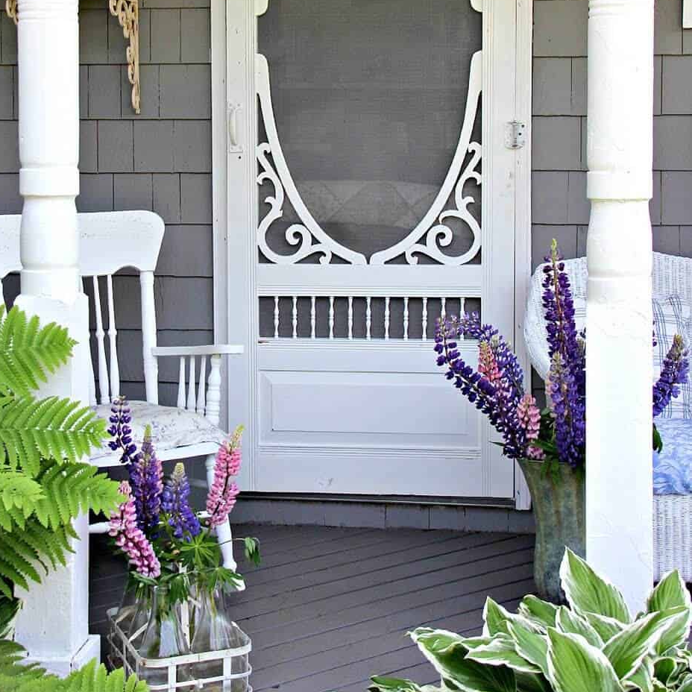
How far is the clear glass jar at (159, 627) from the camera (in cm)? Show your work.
Opposite edges: (155, 587), (155, 659)
Actual span ≈ 14.6 cm
Apparent span = 659 - 587 = 72 px
Focal length ≈ 1210 px
Distance from the camera = focal length · actual span / apparent span = 1210 · 14.6 / 72 = 245.4 cm
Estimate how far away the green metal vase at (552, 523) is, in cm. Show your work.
Opposite edges: (544, 461), (561, 602)
Actual span ≈ 33.1 cm
Apparent span = √((561 - 544)² + (602 - 461)²) = 142 px
Distance from the camera = focal length · actual span / apparent span = 1210 · 33.1 / 142 = 282.0 cm
